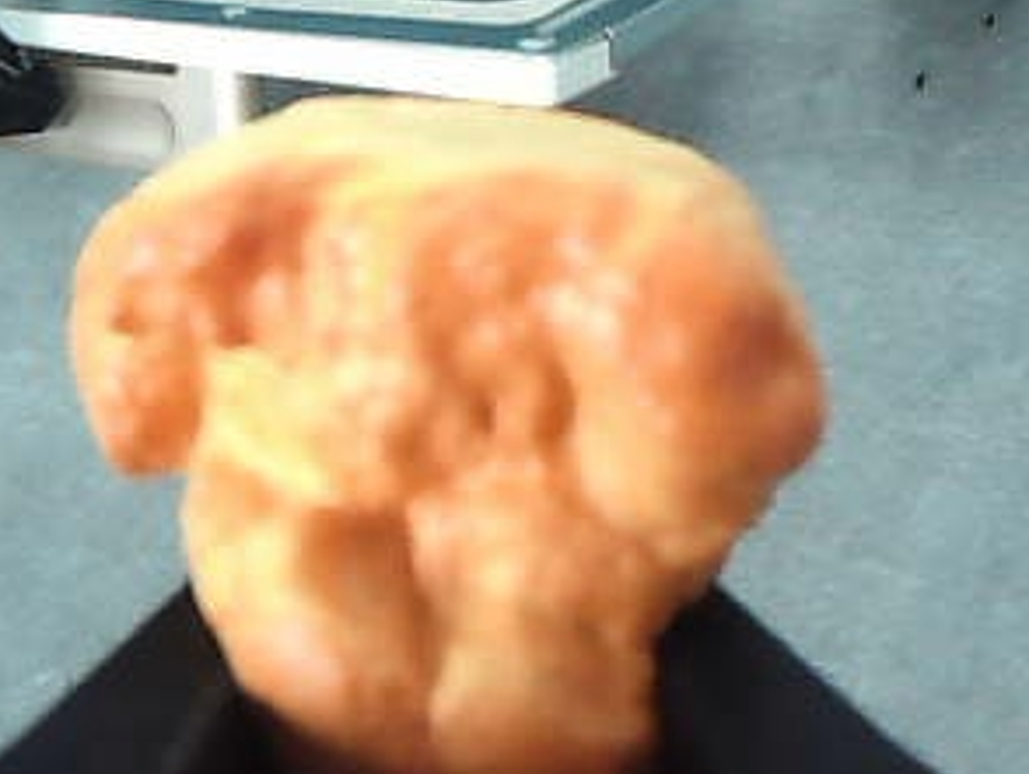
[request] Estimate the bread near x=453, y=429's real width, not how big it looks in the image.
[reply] 0.04 metres.
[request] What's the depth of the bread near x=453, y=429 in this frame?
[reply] 0.09 metres.
